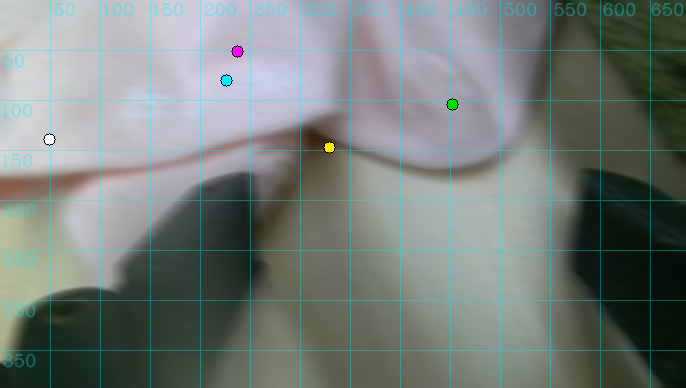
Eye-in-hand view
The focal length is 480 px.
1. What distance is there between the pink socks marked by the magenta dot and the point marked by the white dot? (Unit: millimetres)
45
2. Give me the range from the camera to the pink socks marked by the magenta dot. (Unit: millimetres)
113
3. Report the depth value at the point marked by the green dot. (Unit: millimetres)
109
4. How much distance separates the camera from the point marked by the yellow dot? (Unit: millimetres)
120
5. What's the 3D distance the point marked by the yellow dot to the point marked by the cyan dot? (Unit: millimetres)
29
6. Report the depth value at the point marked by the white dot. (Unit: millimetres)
106
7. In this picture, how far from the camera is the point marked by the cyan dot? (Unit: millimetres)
111
